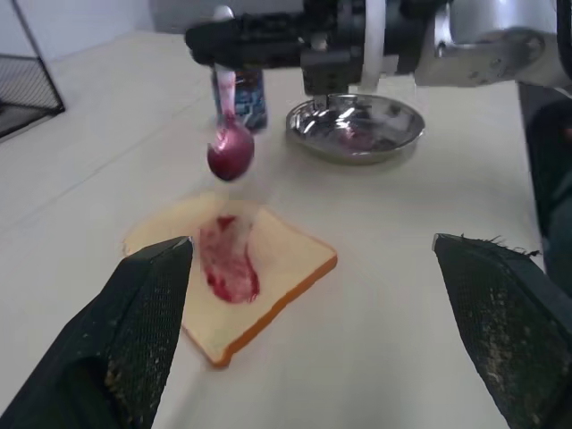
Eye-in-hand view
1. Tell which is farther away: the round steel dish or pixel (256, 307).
the round steel dish
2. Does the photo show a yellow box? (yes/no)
no
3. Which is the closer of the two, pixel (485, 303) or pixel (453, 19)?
pixel (485, 303)
